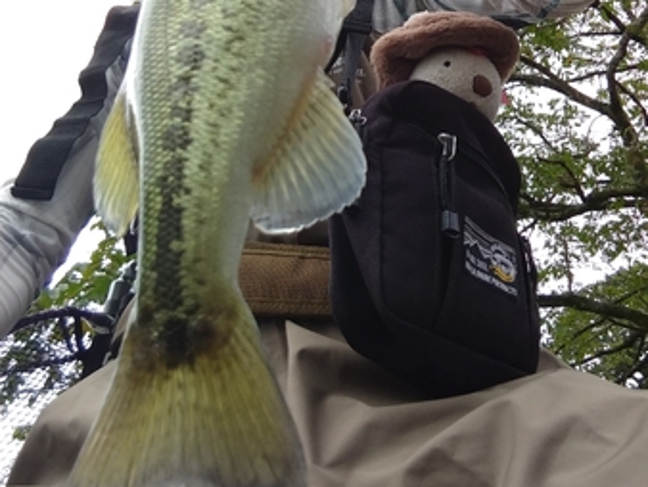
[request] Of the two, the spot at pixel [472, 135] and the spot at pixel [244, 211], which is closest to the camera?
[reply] the spot at pixel [244, 211]
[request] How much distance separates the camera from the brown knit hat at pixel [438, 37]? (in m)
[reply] roughly 0.647 metres
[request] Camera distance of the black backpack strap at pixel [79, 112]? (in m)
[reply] roughly 0.677 metres
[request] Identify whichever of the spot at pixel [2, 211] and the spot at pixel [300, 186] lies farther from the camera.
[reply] the spot at pixel [2, 211]
